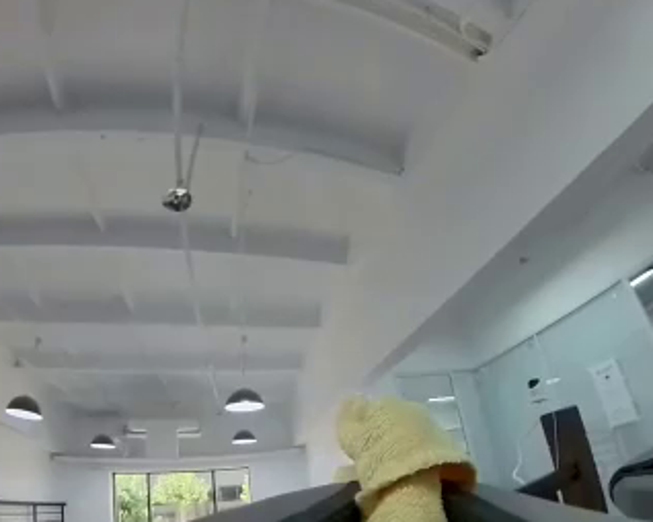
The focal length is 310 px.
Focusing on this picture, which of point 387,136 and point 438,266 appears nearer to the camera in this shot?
point 438,266

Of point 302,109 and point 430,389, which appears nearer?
point 302,109

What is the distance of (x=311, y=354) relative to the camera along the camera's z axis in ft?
16.880

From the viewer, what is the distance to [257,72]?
2.249 metres

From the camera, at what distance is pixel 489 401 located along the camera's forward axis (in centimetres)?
350.2

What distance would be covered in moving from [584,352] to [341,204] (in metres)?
3.048

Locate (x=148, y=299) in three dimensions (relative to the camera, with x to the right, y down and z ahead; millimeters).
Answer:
(-2401, 424, 4050)

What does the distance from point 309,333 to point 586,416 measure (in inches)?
160.03

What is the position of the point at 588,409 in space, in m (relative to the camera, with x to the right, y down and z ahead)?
(2.641, 1.430, 2.170)

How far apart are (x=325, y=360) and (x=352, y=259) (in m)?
1.697

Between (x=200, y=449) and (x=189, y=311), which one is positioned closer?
(x=189, y=311)

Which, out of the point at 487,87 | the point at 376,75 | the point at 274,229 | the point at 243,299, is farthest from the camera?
the point at 243,299

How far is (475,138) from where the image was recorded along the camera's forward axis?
1.855m

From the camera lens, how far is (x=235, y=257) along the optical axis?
3691mm

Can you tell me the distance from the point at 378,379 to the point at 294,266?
1733 millimetres

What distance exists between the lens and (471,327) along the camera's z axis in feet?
13.143

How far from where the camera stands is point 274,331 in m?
4.795

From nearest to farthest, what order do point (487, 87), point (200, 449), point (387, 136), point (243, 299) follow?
point (487, 87)
point (387, 136)
point (243, 299)
point (200, 449)

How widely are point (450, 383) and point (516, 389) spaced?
0.934 metres

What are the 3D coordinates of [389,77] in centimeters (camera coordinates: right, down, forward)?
(42.6, -145.0, 230.6)

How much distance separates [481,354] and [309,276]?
102.62 inches

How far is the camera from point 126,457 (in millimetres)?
4616

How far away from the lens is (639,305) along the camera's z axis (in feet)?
6.414
